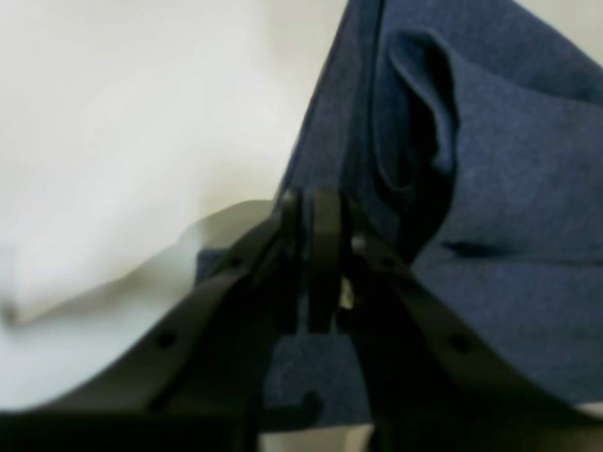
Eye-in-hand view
Guess how far point 241,128 is from the lens. (Unit: inches) -> 5.3 in
Which lies at the greater depth: point 51,326 or point 465,288? -> point 465,288
Point 88,113 is how far from the camera? (Unit: inches) -> 4.6 in
Depth estimate for point 301,32, please. (Unit: inches) -> 5.4 in
In this picture, how far from the camera is point 271,101? (Unit: inches) -> 5.4 in
How much distance lies between point 88,113 and point 51,326, point to point? (Unit: inches) -> 2.9 in
